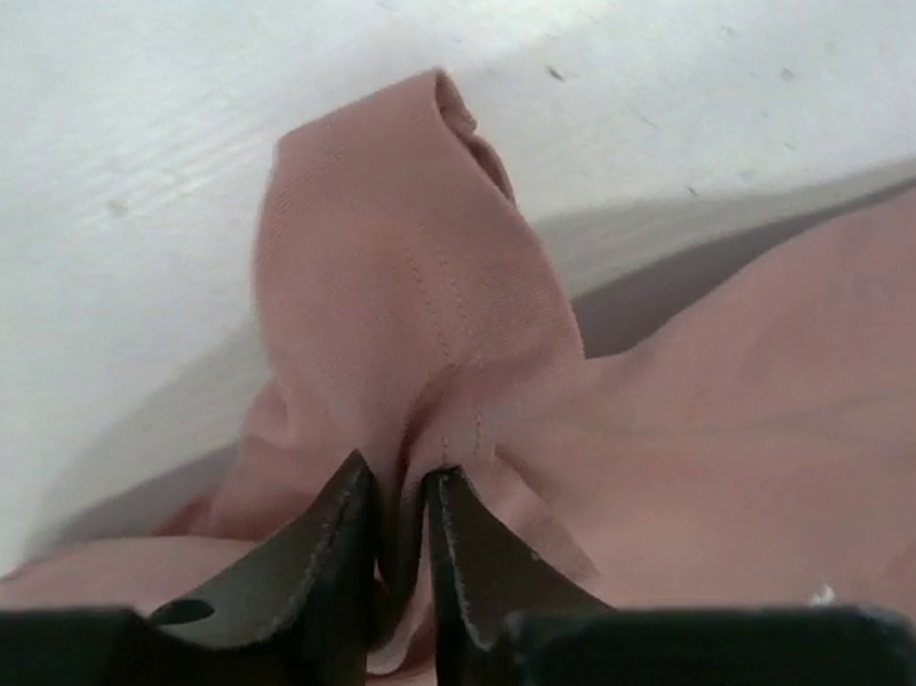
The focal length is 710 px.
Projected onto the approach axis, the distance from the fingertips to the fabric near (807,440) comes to 47 mm.
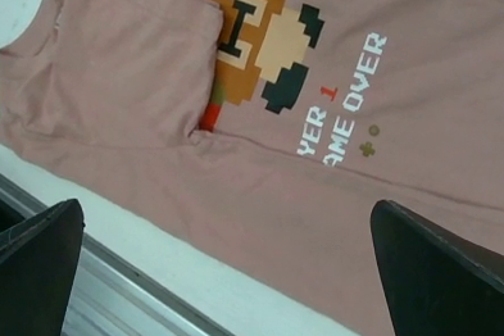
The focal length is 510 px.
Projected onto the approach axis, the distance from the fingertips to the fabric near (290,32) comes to 219 mm.
